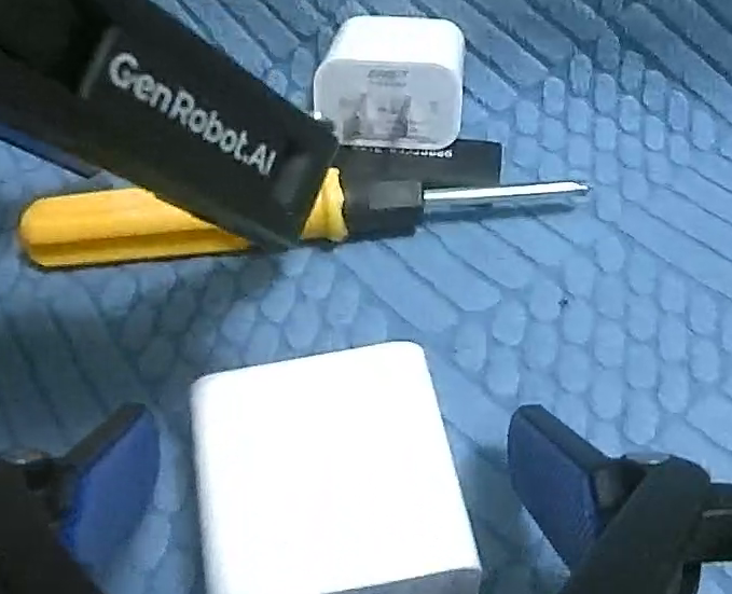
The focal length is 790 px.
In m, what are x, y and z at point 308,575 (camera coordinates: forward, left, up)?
(0.136, 0.010, -0.050)

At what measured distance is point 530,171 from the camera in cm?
23.6

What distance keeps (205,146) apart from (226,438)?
0.069m

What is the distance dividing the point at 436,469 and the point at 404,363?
0.082 feet

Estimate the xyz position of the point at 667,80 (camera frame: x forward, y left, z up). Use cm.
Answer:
(24.2, -10.0, 6.9)

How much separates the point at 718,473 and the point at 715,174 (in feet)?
0.335

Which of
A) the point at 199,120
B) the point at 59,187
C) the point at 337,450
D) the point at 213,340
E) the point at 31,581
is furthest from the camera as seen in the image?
the point at 59,187

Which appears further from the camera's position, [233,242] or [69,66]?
[233,242]

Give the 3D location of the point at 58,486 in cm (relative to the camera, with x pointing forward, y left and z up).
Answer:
(9.8, 4.0, -2.6)

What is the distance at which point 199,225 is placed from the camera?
0.209 metres

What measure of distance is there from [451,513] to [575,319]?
78 mm

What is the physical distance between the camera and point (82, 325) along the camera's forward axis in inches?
8.15

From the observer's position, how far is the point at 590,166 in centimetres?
23.5

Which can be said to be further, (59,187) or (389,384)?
(59,187)

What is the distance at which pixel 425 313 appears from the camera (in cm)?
20.6

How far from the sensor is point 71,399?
0.192 m

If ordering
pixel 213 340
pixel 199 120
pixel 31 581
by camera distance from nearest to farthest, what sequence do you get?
pixel 31 581 → pixel 199 120 → pixel 213 340

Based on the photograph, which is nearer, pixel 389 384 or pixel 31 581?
pixel 31 581

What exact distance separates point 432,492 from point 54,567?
0.087 m

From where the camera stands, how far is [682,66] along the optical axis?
23.7 centimetres

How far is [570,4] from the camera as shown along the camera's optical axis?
0.763ft

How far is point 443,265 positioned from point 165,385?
8.0 centimetres

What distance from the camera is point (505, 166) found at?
23.7 centimetres
